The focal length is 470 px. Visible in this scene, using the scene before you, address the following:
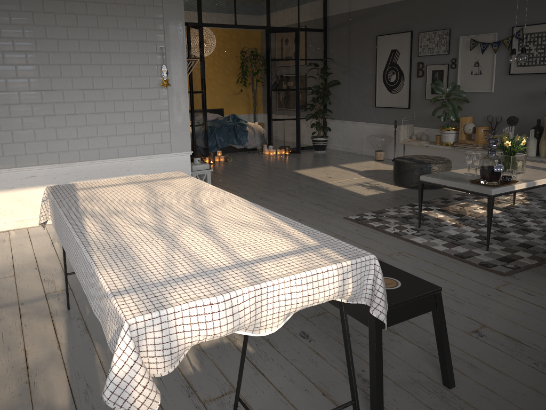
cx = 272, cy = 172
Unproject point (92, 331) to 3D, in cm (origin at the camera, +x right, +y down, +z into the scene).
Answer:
(-101, 89, 263)

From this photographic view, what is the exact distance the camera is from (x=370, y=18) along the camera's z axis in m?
8.34

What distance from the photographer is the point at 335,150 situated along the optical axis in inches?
370

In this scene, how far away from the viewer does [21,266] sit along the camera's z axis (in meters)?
3.61

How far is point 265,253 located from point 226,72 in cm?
1018

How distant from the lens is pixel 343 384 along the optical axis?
2.13 m

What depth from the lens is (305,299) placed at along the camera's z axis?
1.40 metres

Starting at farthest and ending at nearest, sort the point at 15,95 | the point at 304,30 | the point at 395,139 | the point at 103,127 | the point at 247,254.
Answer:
the point at 304,30, the point at 395,139, the point at 103,127, the point at 15,95, the point at 247,254

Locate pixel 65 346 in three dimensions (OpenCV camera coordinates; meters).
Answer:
(-1.10, 0.92, 2.49)

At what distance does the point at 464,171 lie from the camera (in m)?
4.35

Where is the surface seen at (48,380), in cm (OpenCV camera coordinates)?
(-105, 97, 220)

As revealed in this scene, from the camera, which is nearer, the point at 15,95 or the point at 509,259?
the point at 509,259

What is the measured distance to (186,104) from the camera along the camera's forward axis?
527 cm

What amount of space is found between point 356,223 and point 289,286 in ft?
10.7

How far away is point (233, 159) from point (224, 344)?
614cm

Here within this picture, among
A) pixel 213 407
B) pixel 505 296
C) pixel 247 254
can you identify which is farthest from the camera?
pixel 505 296

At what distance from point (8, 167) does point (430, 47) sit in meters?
5.97

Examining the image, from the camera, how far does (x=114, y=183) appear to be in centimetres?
277

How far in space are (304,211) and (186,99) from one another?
1805 mm

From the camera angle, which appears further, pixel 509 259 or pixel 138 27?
pixel 138 27

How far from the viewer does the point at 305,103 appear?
31.0 feet

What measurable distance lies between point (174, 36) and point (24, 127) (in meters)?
1.77

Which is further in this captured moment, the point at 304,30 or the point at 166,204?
the point at 304,30
